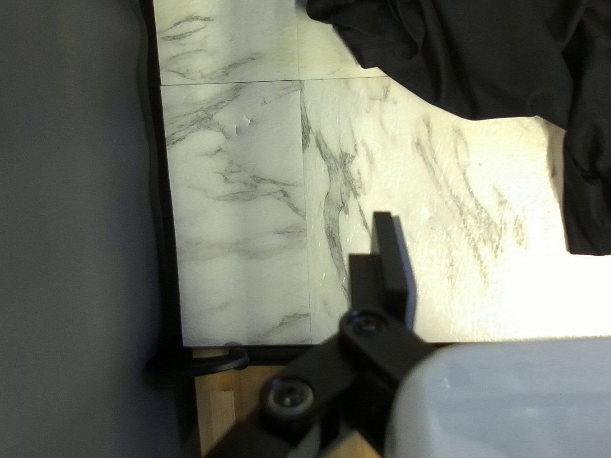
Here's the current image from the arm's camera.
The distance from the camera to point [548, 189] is 54 cm.
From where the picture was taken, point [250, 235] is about 58 cm away.
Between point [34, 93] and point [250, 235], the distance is 26 cm.
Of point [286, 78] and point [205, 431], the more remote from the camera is point [205, 431].
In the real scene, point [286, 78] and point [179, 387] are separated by 40 cm, point to point.
